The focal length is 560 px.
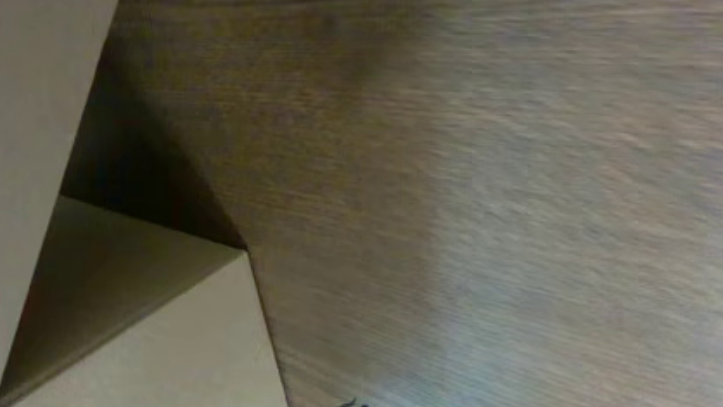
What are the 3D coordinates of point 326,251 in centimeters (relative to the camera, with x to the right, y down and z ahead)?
(-1.2, 1.7, 19.5)

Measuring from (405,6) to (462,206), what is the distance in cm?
5.3

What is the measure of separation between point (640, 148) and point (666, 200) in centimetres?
1.3

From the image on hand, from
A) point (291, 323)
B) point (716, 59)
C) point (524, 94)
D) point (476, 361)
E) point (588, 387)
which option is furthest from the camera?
point (291, 323)

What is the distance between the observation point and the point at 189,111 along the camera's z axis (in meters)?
0.207

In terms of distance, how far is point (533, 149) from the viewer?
134mm

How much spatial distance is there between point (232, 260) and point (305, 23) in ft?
0.327

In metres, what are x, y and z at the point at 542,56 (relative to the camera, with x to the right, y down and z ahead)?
(0.039, -0.032, 0.124)

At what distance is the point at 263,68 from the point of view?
17.5cm

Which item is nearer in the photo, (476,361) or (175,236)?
(476,361)

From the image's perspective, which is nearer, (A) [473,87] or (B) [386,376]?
(A) [473,87]

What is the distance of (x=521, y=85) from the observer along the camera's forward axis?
0.129 m

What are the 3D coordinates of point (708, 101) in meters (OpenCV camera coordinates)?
(0.066, -0.019, 0.109)

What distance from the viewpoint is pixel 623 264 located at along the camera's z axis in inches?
5.21

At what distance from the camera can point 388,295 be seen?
185 millimetres

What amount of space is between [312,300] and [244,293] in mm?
31

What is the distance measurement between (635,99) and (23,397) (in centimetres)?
17.7

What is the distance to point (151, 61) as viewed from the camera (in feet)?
0.680

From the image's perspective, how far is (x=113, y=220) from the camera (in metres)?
0.263

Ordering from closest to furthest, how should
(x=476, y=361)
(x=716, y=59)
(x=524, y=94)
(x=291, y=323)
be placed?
(x=716, y=59)
(x=524, y=94)
(x=476, y=361)
(x=291, y=323)

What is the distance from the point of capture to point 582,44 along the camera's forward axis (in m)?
0.118

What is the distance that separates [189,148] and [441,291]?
0.369ft

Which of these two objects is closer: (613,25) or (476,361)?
(613,25)
